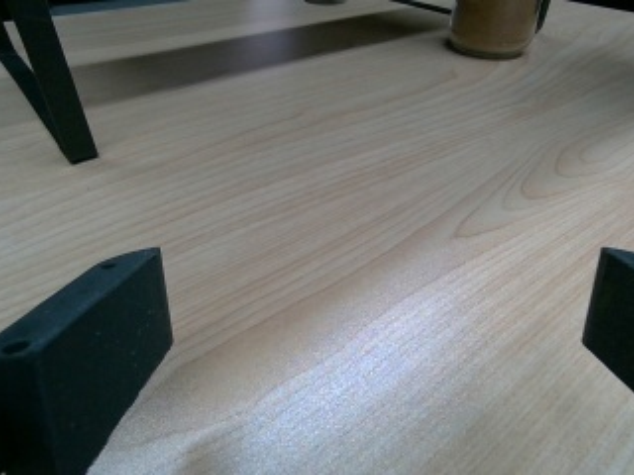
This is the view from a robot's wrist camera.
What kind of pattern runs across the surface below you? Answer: Wood grain
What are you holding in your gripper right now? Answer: Nothing
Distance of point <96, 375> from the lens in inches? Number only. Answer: 2.7
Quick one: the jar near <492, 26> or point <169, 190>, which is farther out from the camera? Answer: jar near <492, 26>
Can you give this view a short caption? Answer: Open gripper above a tabletop
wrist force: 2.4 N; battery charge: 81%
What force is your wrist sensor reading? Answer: 2.4 N
